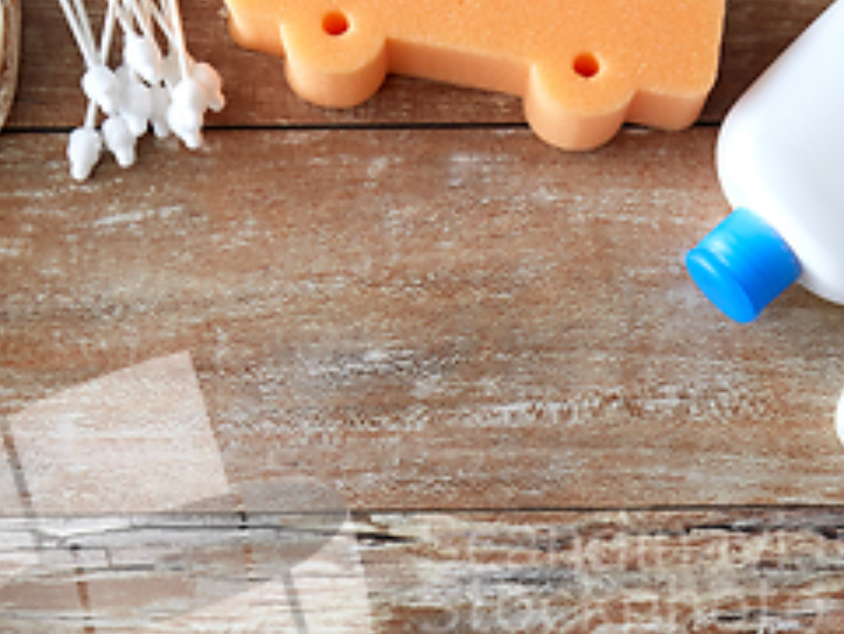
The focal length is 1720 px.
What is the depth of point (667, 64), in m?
0.502
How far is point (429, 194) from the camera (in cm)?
52.3
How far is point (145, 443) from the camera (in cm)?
51.8
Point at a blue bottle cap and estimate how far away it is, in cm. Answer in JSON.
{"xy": [744, 264], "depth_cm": 48.8}
